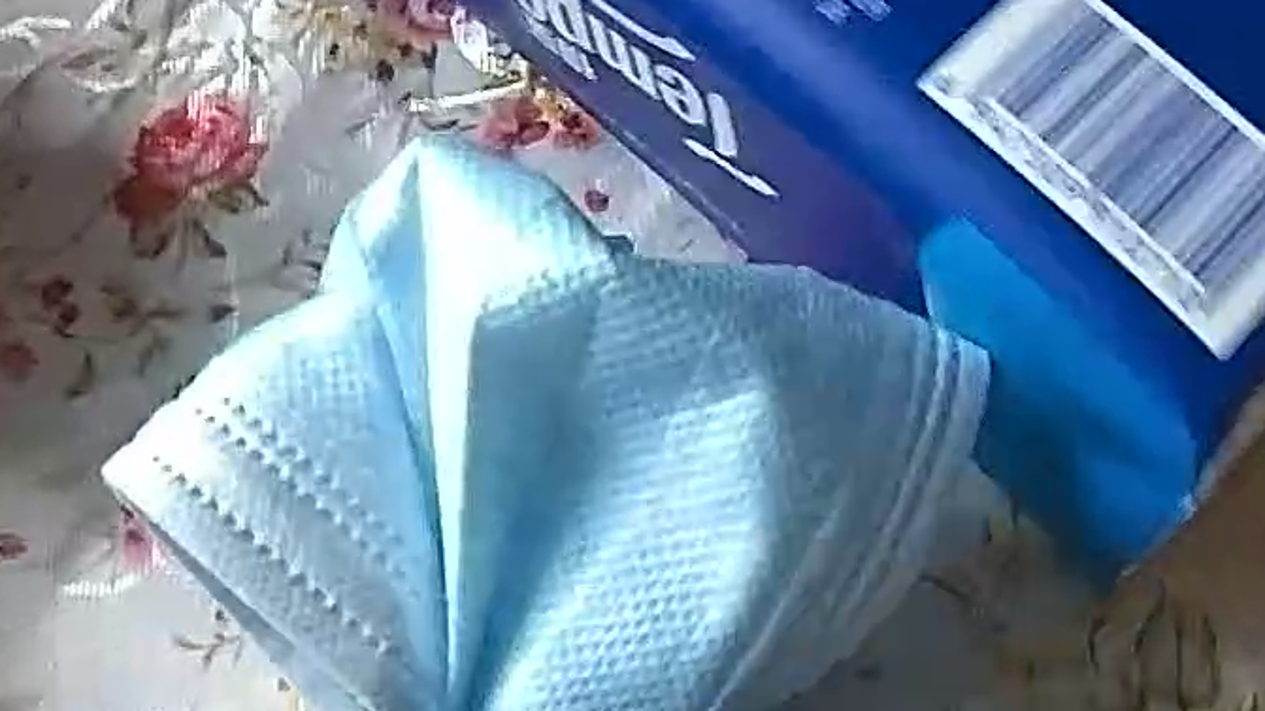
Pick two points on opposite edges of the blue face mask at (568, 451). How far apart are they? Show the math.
True span ~ 6.3 cm
Endpoints: (344, 221), (801, 692)
Span in the image = sqrt((801 - 344)**2 + (692 - 221)**2) = 656 px
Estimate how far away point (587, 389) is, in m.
0.124
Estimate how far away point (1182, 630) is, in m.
0.163
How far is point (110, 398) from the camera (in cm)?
20.3
